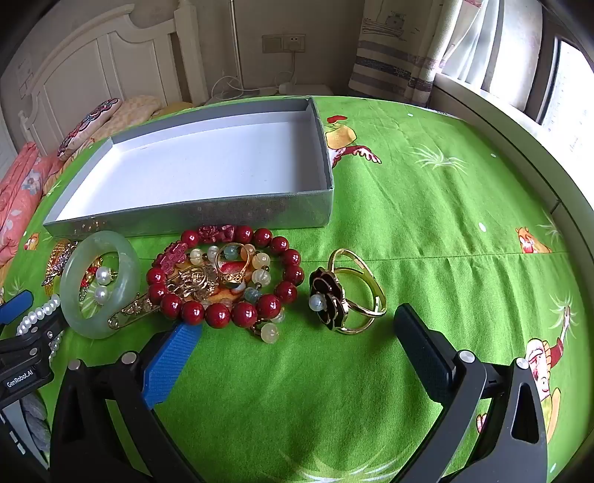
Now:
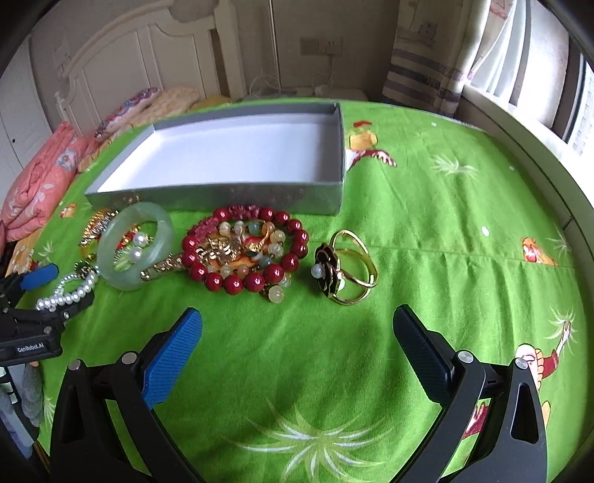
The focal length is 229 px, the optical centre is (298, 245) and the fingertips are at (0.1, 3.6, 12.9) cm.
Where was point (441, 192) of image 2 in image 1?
[432, 188]
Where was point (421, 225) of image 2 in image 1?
[418, 229]
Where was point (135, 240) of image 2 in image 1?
[98, 276]
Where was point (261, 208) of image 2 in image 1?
[237, 227]
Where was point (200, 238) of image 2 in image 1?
[167, 270]
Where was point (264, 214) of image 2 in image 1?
[241, 235]
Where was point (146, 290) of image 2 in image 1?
[118, 338]
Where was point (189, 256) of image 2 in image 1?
[157, 290]
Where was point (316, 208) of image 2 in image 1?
[301, 221]
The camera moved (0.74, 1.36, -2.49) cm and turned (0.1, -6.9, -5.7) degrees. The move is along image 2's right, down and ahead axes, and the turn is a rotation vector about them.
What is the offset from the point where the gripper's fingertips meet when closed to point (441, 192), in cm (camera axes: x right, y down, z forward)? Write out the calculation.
In image 1: (432, 188)
Lens distortion: too large to triangulate
Estimated depth: about 18.3 cm
Right of the camera: about 13.5 cm
Down from the camera: about -5.1 cm
Offset = (right, down, depth) - fingertips = (13.5, -5.1, 18.3) - (0.1, 3.6, 12.9) = (13.4, -8.7, 5.4) cm
Between the fingers? no
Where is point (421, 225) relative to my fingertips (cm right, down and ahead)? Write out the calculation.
In image 1: (418, 229)
Lens distortion: large, but it mostly cancels out here
With the camera's turn undone = (418, 229) rotated by (-0.1, 6.9, 5.7) degrees = (457, 243)
Parallax in x = 457 - 421 = 36 px
Pixels from centre = 457 - 298 = 159 px
Depth = (focal length * move right - pixels from centre * move ahead) / parallax = (229 * 0.74 - 159 * (-2.49)) / 36 = (169.46 - (-395.91)) / 36 = 565.37 / 36 = 15.7 cm
Right of the camera: about 9.4 cm
Down from the camera: about -1.5 cm
Offset = (right, down, depth) - fingertips = (9.4, -1.5, 15.7) - (0.1, 3.6, 12.9) = (9.3, -5.1, 2.8) cm
Between the fingers? no
